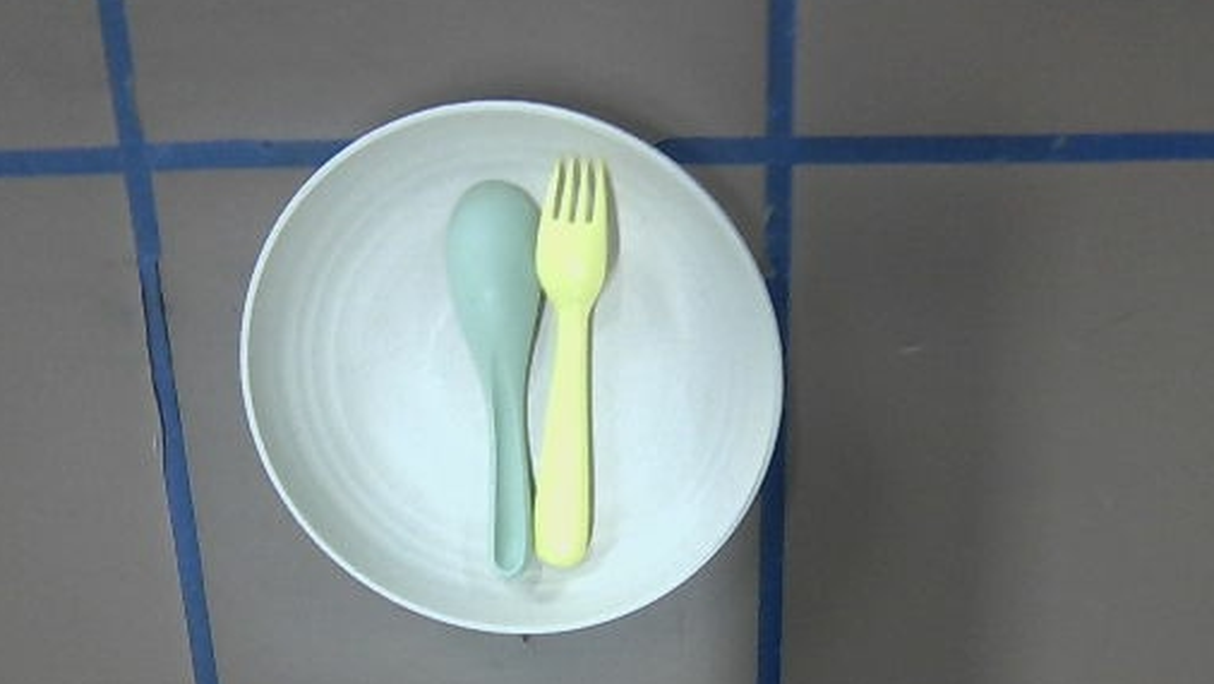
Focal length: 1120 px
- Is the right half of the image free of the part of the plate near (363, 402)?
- yes
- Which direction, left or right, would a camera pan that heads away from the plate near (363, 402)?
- right
